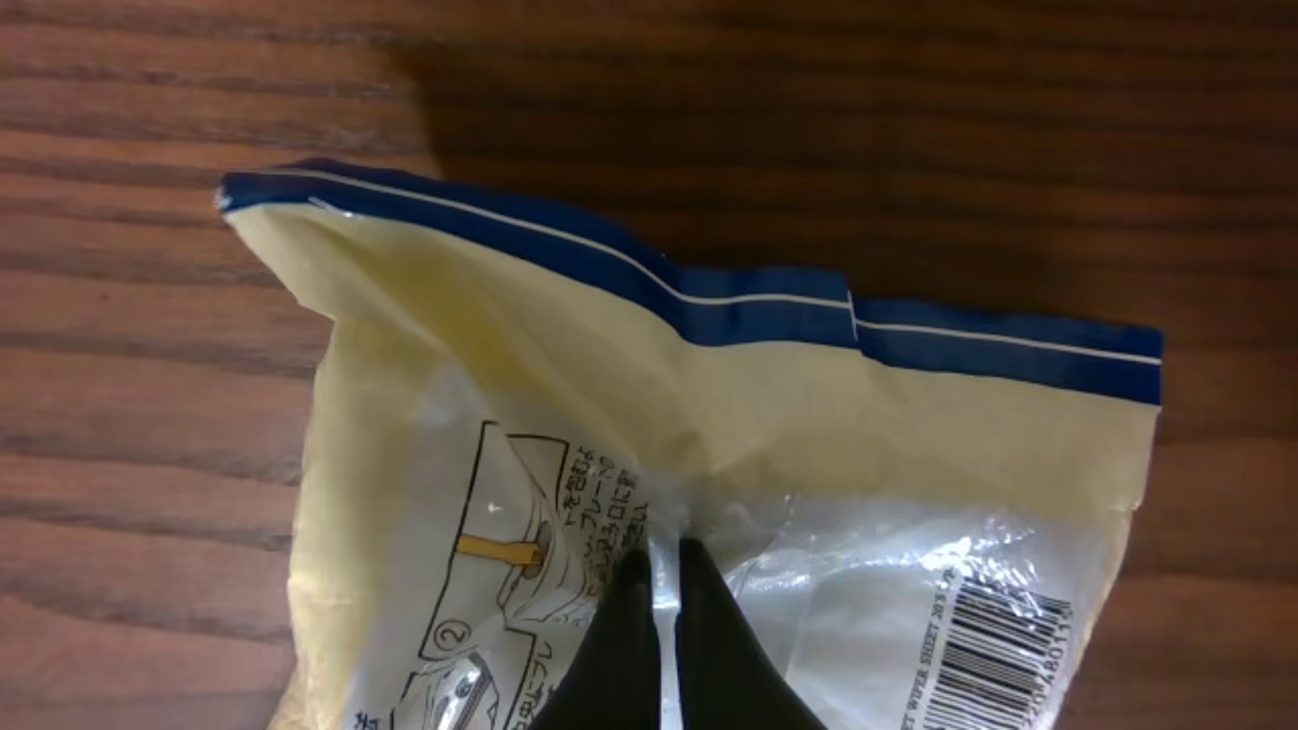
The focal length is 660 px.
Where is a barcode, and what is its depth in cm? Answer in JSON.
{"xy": [1011, 625], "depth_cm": 10.1}
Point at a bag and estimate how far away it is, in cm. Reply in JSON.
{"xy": [593, 402], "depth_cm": 9.0}
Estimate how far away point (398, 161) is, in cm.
9.7
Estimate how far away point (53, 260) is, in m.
0.10
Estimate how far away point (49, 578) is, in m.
0.11
